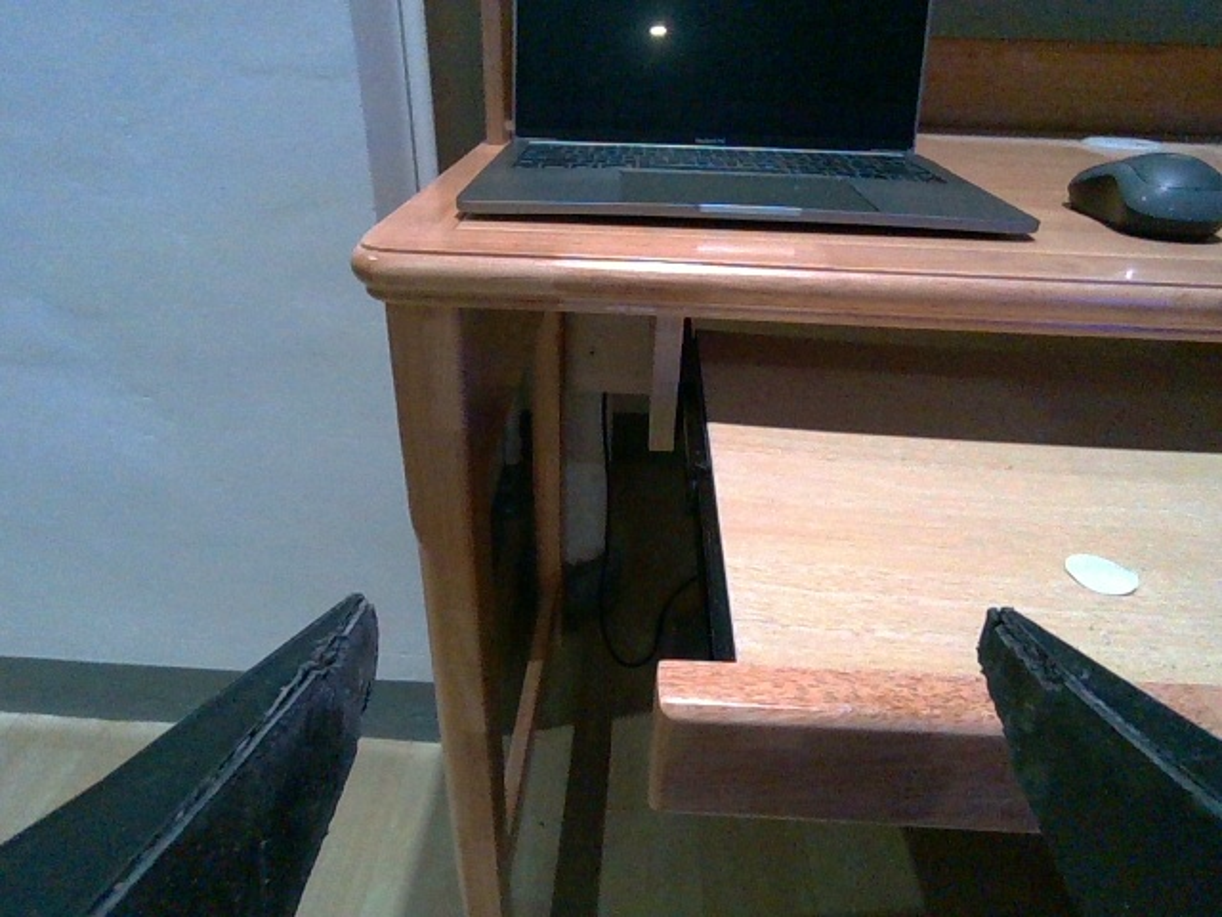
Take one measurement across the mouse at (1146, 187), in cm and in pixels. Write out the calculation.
Actual size ≈ 4.5 cm
Edges: (1141, 235), (1150, 153)
Apparent size = sqrt((1150 - 1141)^2 + (235 - 153)^2) = 82 px
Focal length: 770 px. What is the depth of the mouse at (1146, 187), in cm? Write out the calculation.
Distance from the camera = focal length * actual size / apparent size = 770 * 4.5 / 82 = 42.3 cm
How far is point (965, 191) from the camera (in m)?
0.430
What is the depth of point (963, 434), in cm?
37.7
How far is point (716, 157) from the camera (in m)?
0.513
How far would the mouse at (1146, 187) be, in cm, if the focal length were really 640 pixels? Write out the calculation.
Distance from the camera = focal length * actual size / apparent size = 640 * 4.5 / 82 = 35.1 cm
